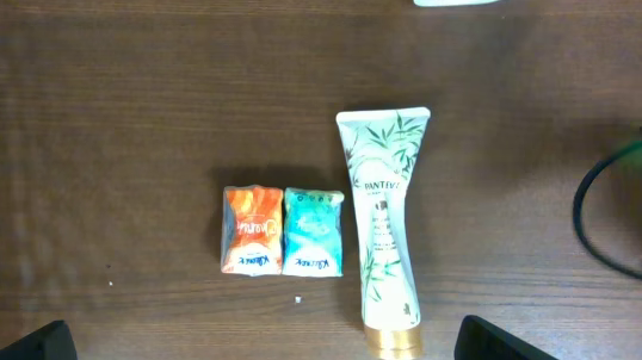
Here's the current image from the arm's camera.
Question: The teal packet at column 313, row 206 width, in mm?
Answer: 47 millimeters

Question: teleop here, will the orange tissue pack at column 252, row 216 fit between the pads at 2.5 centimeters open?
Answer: no

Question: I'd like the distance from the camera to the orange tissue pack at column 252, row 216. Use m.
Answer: 0.327 meters

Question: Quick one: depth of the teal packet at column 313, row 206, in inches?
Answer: 12.8 inches

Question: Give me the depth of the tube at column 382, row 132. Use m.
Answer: 0.323 meters

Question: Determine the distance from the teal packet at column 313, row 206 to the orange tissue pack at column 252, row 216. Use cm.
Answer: 5.2 centimeters

